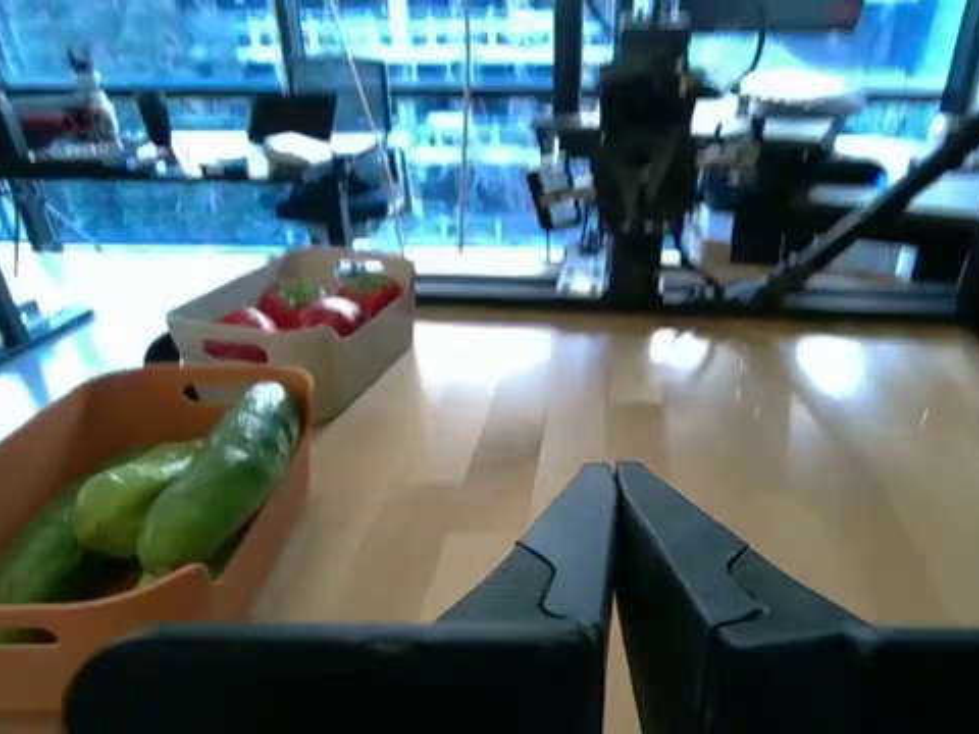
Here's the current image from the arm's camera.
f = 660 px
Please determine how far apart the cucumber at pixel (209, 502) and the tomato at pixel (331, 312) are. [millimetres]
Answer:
275 mm
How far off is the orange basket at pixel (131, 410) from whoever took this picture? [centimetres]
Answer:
42.4 cm
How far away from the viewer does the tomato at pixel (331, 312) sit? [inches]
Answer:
21.6 in
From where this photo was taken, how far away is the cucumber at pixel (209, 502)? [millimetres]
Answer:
298 mm
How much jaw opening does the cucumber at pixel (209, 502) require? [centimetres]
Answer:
3.8 cm
